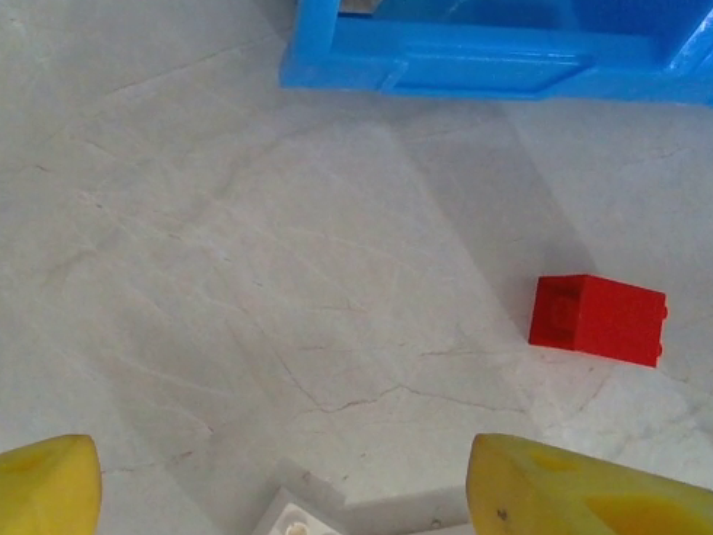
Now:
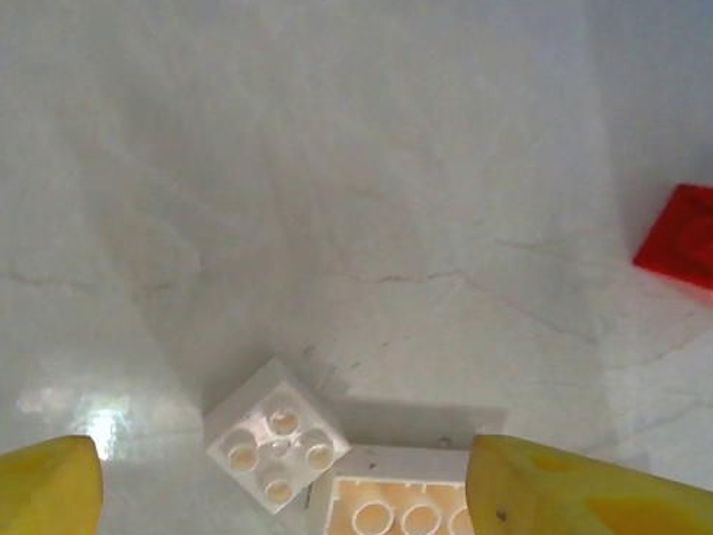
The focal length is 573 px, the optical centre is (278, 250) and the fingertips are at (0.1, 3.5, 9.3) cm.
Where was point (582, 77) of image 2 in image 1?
[440, 226]
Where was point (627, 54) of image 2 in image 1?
[465, 202]
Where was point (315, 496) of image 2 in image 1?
out of view
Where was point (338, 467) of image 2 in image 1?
out of view
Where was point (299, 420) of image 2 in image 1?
[308, 531]
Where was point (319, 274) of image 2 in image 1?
[297, 414]
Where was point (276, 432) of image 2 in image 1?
out of view
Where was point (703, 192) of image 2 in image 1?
[554, 280]
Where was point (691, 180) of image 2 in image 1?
[545, 273]
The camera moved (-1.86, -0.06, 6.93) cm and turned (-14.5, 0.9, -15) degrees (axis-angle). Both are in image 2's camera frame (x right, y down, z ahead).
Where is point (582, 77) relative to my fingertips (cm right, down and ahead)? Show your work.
Same point in image 1: (440, 226)
Lens distortion: small
With the camera's turn undone = (440, 226) rotated by (14.5, -0.9, 15) degrees = (456, 122)
Shift in x = 456 − 582 = -126 px
Pixels from centre = 456 − 278 = 178 px
Depth = (focal length × move right − pixels from centre × move ahead) / shift = (573 × (-1.86) − 178 × 6.93) / (-126) = (-1065.78 − 1233.54) / (-126) = -2299.32 / (-126) = 18.2 cm
Right of the camera = (x − centre x) × depth / focal length = (582 − 278) × 18.2 / 573 = 9.7 cm
Down from the camera = (y − centre y) × depth / focal length = (77 − 250) × 18.2 / 573 = -5.5 cm
From the fingertips = (right, down, depth) − fingertips = (9.7, -5.5, 18.2) − (0.1, 3.5, 9.3) = (9.6, -9.0, 8.9) cm
Between the fingers? no
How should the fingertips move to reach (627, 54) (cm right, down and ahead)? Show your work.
Same point in image 1: (465, 202)
Lens distortion: small
With the camera's turn undone = (465, 202) rotated by (14.5, -0.9, 15) degrees = (489, 104)
Shift in x = 489 − 627 = -138 px
Pixels from centre = 489 − 278 = 211 px
Depth = (focal length × move right − pixels from centre × move ahead) / shift = (573 × (-1.86) − 211 × 6.93) / (-138) = (-1065.78 − 1462.23) / (-138) = -2528.01 / (-138) = 18.3 cm
Right of the camera ≈ 11.3 cm
Down from the camera ≈ -6.4 cm
From the fingertips = (right, down, depth) − fingertips = (11.3, -6.4, 18.3) − (0.1, 3.5, 9.3) = (11.2, -9.9, 9.0) cm
Between the fingers? no
